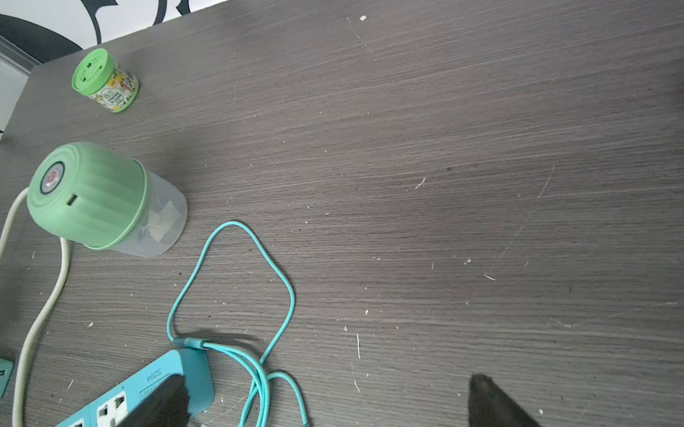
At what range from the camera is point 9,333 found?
394 millimetres

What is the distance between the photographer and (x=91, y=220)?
251 mm

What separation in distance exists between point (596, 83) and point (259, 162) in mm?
310

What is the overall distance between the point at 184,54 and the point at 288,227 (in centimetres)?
34.9

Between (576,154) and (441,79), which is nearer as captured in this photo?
(576,154)

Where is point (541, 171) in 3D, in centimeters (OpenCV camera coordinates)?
(15.2, -3.0, 23.4)

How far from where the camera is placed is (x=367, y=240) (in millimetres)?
264

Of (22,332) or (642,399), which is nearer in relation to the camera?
(642,399)

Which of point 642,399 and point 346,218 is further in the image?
point 346,218

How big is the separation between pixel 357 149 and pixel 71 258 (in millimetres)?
402

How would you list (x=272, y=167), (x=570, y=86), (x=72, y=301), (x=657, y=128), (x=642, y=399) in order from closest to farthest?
1. (x=642, y=399)
2. (x=657, y=128)
3. (x=570, y=86)
4. (x=272, y=167)
5. (x=72, y=301)

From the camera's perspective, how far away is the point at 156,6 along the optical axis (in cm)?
51.8

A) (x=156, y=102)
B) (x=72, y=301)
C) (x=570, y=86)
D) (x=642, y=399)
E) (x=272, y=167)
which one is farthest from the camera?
(x=156, y=102)

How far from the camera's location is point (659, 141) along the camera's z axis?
213mm

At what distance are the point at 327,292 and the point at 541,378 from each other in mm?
159

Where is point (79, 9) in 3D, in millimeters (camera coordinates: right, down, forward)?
(-460, -333, 532)

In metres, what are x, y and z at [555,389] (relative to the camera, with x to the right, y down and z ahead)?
(0.132, 0.102, 0.189)

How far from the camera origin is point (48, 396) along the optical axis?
33.6cm

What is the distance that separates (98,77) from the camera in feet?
1.395

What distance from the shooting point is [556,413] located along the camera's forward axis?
0.609 ft

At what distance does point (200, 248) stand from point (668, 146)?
40.2 cm

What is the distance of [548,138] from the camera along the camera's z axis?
0.788 feet

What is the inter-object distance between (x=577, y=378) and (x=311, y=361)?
0.181 meters
